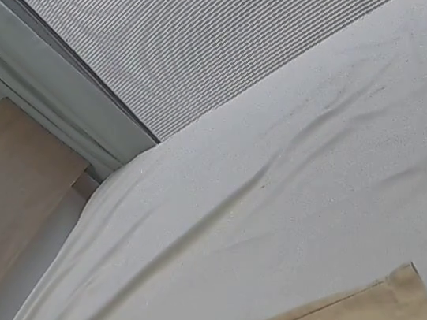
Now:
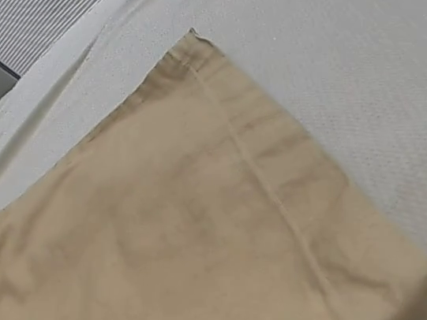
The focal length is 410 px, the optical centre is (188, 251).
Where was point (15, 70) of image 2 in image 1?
[151, 129]
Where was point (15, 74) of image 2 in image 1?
[152, 134]
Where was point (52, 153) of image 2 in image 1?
[238, 287]
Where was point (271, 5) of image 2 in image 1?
out of view
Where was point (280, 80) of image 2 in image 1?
out of view
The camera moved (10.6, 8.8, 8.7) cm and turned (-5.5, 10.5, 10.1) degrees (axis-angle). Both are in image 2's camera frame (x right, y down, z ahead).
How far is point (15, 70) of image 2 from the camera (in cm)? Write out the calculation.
Same point in image 1: (151, 129)
Lens distortion: too large to triangulate
Estimated depth: about 119.7 cm
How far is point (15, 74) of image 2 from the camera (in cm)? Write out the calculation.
Same point in image 1: (152, 134)
Lens distortion: too large to triangulate
Estimated depth: about 119.7 cm
